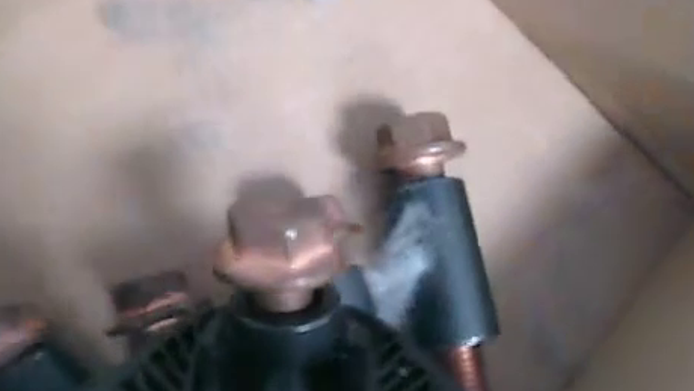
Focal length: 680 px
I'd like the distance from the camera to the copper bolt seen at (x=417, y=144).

Approx. 15.8 cm

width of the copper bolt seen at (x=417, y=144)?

Approx. 2.0 cm

